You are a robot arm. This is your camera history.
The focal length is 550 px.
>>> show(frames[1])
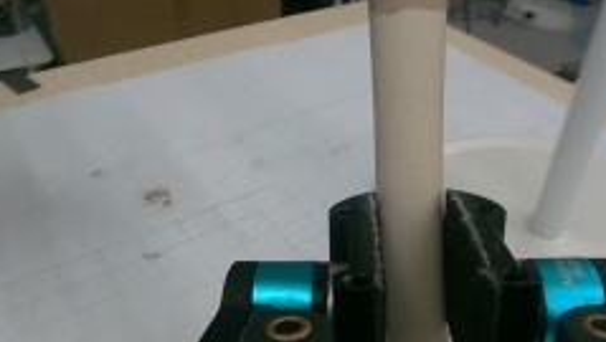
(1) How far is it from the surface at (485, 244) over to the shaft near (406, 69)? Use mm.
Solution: About 32 millimeters.
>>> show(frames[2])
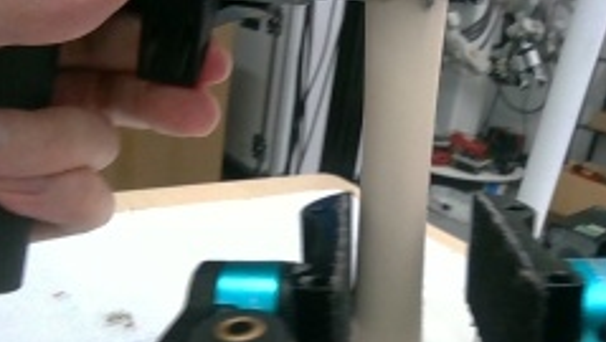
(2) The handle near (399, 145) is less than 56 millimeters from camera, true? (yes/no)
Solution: No.
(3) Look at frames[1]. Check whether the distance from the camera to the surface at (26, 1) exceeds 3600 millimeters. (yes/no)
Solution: No.
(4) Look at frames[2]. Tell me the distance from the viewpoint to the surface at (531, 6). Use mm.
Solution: About 3025 millimeters.
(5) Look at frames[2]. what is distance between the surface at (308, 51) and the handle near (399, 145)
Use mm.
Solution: About 1370 millimeters.
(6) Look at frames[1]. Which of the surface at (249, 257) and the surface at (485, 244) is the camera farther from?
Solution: The surface at (249, 257).
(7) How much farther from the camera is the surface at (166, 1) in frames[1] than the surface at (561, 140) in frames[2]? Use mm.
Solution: 1442 millimeters.
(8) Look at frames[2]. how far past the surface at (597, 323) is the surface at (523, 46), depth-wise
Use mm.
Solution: About 2880 millimeters.
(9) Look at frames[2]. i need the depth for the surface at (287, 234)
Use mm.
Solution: About 547 millimeters.
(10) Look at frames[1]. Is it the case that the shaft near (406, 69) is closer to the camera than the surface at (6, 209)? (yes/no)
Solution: Yes.
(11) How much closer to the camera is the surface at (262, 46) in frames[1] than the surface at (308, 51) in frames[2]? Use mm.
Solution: 866 millimeters.
